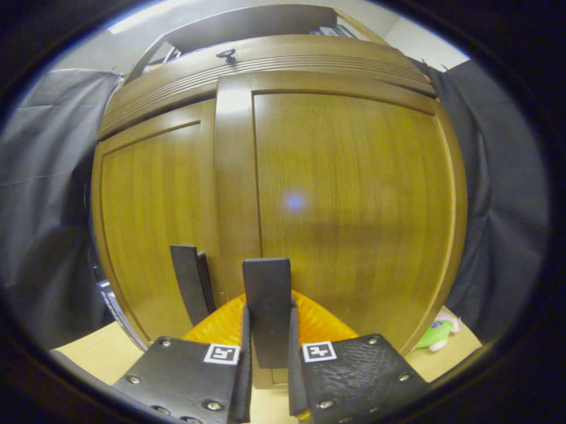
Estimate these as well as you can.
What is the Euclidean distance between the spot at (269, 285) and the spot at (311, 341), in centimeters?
5.2
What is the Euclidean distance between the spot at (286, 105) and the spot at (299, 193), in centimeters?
10.1
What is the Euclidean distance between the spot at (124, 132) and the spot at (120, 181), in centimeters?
8.0
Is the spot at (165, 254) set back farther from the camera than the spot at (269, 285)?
yes
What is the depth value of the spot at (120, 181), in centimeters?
17.6
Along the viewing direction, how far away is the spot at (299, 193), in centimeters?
16.6
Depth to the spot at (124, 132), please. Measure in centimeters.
16.6
